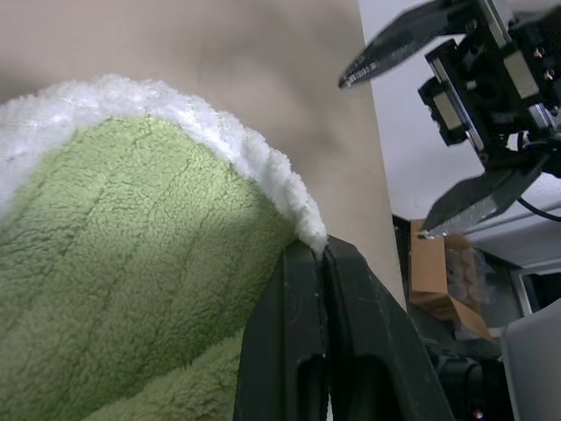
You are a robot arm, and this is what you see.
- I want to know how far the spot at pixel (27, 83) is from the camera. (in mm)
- About 124 mm from the camera.
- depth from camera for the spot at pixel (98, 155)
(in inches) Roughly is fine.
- About 3 in from the camera.
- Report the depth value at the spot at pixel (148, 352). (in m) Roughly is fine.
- About 0.08 m from the camera.
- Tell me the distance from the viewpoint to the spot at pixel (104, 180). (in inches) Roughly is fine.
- Its depth is about 3 in.
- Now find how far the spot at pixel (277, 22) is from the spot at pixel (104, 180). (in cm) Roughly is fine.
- Somewhere around 22 cm.
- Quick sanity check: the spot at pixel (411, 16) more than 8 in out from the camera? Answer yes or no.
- no
